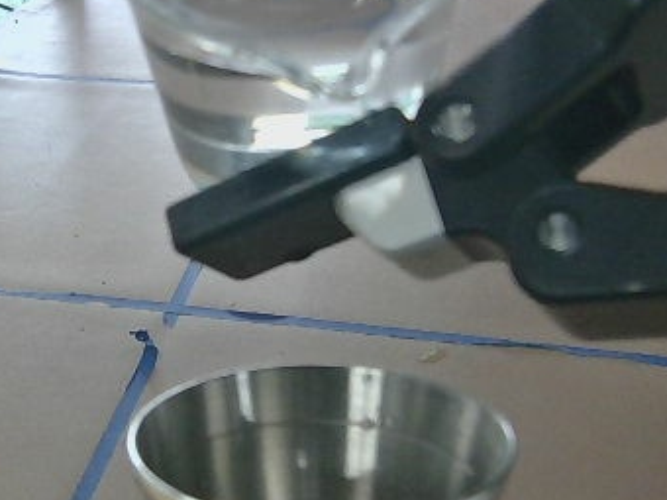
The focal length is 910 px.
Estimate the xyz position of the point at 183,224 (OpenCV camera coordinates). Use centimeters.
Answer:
(-3.1, -0.5, 18.5)

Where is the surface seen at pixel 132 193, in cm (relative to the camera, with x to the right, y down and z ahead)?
(-16.6, -4.7, 74.3)

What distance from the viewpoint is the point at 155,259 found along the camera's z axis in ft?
2.15

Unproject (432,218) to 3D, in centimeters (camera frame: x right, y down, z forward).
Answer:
(1.7, -0.5, 15.8)

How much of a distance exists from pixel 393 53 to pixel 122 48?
943mm

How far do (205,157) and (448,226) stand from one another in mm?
58

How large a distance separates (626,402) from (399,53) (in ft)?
1.37

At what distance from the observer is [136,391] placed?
0.53 metres

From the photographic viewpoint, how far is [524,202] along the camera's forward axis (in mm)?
143

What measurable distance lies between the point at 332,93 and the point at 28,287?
0.50 metres

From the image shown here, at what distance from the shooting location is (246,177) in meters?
0.18

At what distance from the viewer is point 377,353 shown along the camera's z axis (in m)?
0.57

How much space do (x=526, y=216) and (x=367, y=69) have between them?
0.04 meters

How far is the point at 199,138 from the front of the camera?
7.26 inches

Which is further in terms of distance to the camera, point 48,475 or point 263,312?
point 263,312

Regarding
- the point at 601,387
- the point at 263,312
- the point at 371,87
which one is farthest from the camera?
the point at 263,312

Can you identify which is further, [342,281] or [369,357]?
[342,281]

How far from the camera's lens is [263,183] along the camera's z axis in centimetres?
17.7

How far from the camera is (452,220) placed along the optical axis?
15.5 centimetres

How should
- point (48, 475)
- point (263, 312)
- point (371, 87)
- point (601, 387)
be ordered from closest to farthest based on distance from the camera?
point (371, 87)
point (48, 475)
point (601, 387)
point (263, 312)

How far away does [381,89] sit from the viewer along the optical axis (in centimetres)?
16.8

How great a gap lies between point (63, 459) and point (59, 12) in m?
0.84
